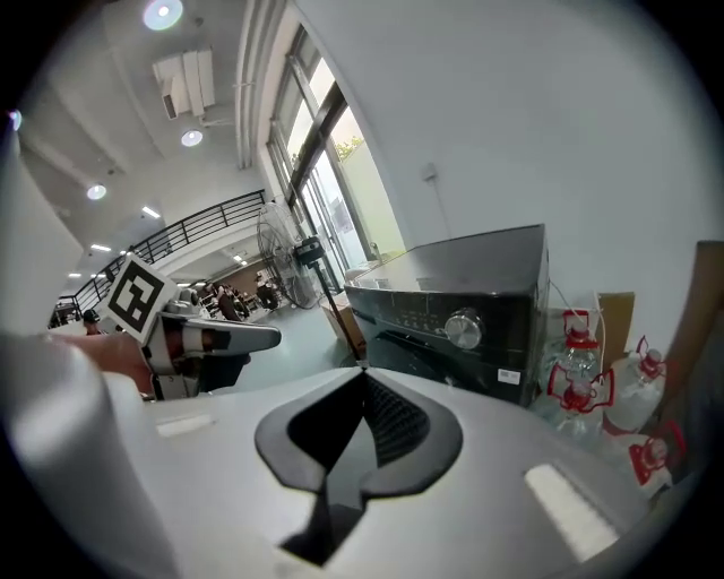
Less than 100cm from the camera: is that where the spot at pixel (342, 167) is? no
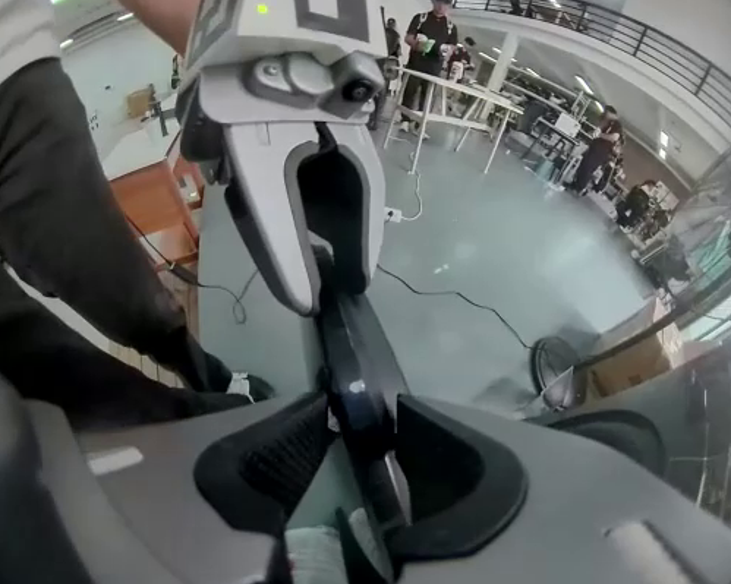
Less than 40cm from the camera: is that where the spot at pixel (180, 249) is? no
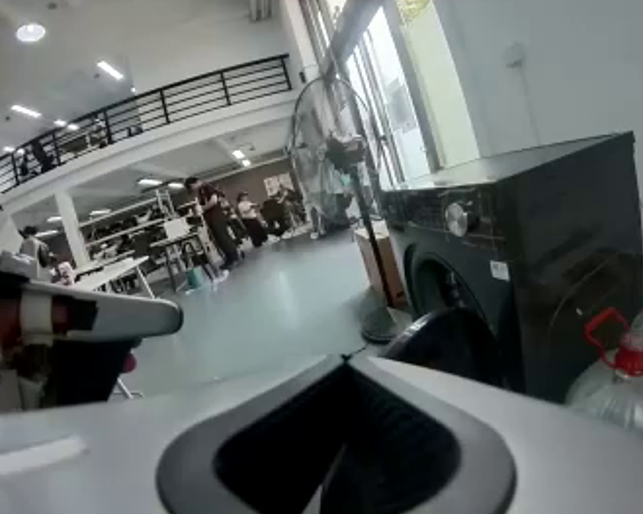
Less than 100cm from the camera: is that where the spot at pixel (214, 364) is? no
